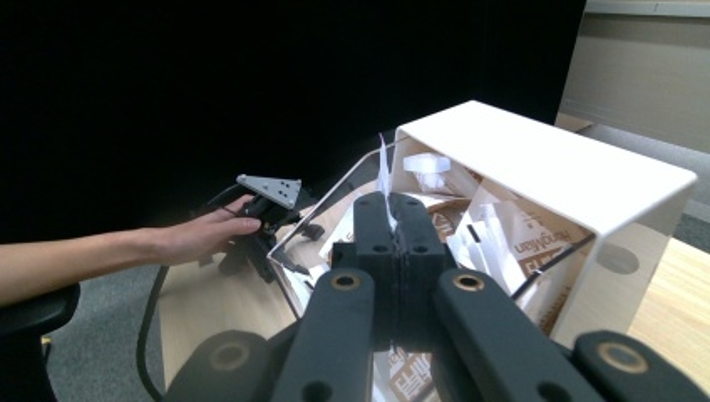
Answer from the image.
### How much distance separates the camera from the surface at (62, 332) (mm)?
Approximately 1396 millimetres

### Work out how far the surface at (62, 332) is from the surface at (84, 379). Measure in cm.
Approximately 30 centimetres

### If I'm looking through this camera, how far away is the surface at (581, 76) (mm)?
Approximately 1568 millimetres

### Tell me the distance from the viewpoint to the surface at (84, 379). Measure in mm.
Approximately 1216 millimetres

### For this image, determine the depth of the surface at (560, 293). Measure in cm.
Approximately 15 centimetres

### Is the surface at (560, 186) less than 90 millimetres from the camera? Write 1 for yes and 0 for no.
0

